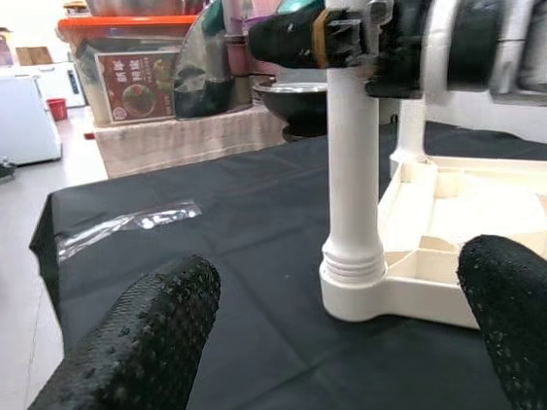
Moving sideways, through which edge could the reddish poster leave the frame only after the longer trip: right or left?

right

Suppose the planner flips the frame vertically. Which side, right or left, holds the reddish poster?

left

